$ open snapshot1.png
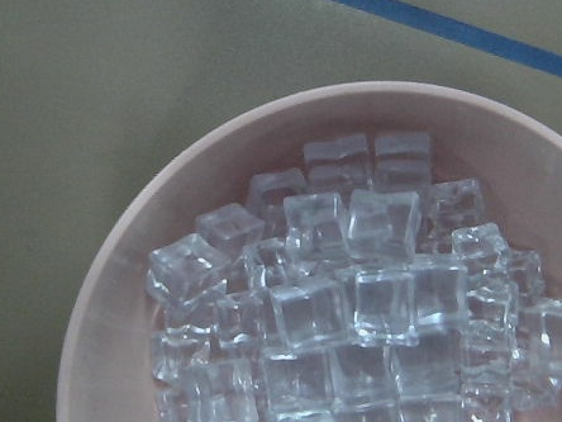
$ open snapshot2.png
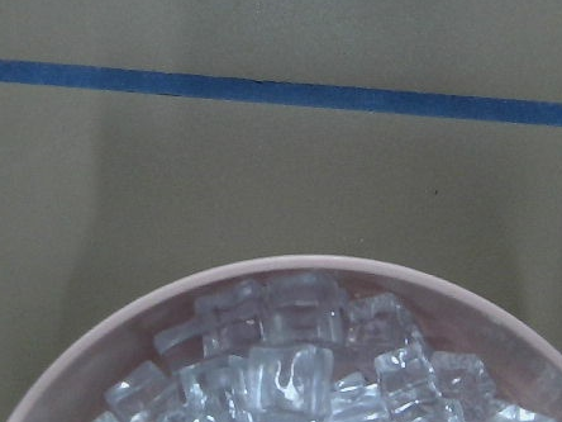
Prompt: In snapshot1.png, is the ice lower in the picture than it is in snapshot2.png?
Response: no

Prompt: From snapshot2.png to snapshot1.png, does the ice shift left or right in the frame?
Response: right

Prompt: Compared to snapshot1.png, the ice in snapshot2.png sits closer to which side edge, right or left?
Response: left

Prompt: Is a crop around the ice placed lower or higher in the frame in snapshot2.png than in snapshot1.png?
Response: lower

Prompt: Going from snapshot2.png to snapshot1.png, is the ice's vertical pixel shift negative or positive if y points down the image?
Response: negative

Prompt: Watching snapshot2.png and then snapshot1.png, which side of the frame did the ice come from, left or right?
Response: left

